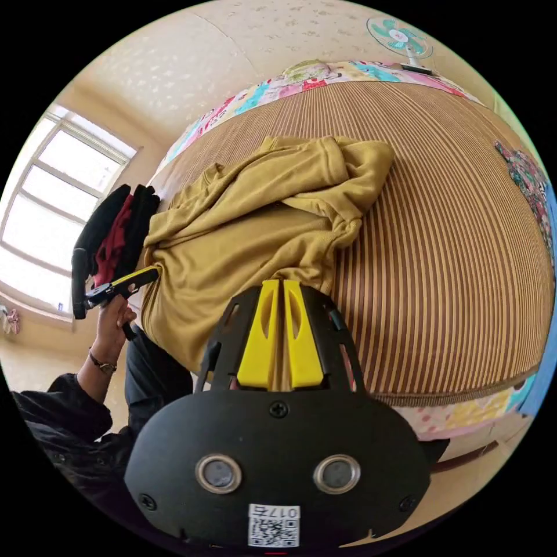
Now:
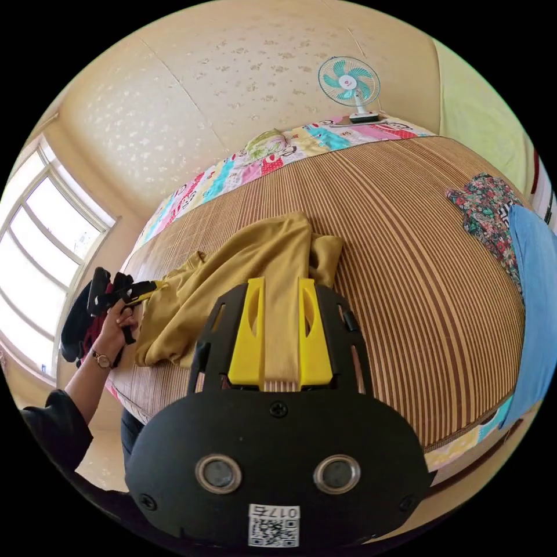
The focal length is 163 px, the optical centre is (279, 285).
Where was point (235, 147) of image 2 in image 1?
[271, 73]
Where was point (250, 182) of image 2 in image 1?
[288, 96]
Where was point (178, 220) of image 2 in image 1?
[206, 135]
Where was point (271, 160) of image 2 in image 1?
[313, 81]
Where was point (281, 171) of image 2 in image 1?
[324, 88]
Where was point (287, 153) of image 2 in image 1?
[331, 77]
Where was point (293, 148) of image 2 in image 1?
[338, 74]
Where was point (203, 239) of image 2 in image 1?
[234, 142]
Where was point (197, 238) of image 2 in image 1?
[227, 142]
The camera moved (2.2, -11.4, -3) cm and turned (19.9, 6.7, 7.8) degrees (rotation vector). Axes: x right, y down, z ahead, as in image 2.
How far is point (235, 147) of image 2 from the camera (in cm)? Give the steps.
In image 1: (271, 73)
Lens distortion: too large to triangulate
Estimated depth ≈ 106.7 cm
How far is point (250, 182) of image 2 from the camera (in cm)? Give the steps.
In image 1: (288, 96)
Lens distortion: too large to triangulate
Estimated depth ≈ 64.5 cm
